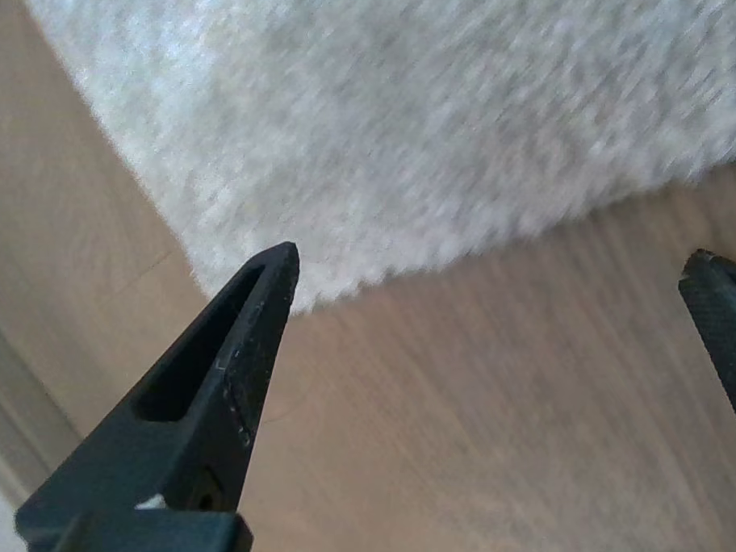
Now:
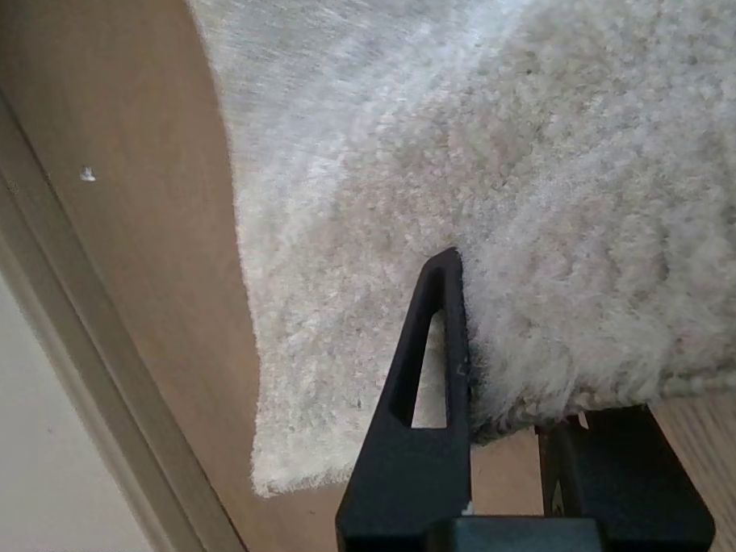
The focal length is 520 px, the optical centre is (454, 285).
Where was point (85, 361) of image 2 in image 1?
out of view
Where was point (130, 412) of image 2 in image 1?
out of view
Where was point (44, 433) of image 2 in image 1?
out of view
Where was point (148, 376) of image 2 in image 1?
out of view
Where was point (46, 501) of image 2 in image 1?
out of view
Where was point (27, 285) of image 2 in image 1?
out of view
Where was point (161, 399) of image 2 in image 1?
[0, 348]
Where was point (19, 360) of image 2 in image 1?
out of view
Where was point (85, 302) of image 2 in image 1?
out of view
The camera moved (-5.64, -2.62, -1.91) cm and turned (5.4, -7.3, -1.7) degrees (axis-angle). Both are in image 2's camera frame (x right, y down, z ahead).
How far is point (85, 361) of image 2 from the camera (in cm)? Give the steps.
Same point in image 1: out of view, so can't triangulate
Depth ≈ 51.1 cm
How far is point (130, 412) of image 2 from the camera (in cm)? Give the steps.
Same point in image 1: out of view, so can't triangulate
Depth ≈ 52.6 cm
